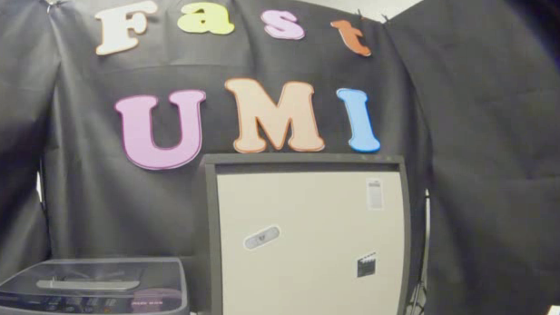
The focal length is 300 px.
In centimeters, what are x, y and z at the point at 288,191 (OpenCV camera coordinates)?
(1.2, 5.4, 42.9)

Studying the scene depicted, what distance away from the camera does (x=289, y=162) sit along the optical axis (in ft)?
1.431

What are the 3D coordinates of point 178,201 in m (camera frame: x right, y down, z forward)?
(-0.311, 0.152, 0.867)

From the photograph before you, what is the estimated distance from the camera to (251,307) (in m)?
0.374

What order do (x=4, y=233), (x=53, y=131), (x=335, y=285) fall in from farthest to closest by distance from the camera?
1. (x=53, y=131)
2. (x=4, y=233)
3. (x=335, y=285)

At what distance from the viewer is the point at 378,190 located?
490mm

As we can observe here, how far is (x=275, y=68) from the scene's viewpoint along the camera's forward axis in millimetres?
1076

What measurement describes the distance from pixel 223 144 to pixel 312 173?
0.543m

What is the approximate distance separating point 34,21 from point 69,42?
0.184 m

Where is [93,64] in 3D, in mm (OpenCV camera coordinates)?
(-619, -429, 887)

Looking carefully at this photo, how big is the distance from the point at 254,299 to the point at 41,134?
808 mm

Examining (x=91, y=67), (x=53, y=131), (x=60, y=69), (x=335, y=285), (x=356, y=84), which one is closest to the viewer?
(x=335, y=285)

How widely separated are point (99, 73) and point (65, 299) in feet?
2.920

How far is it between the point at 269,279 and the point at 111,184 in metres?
0.673

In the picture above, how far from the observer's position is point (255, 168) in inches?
16.46

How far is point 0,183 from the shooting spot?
49.3cm

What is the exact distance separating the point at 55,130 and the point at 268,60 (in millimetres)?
790

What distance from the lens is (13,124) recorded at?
1.808 ft

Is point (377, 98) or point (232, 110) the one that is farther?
point (377, 98)

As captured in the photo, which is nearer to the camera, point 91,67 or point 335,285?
point 335,285

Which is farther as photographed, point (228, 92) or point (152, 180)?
point (228, 92)

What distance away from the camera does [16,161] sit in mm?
565

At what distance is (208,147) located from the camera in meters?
0.925
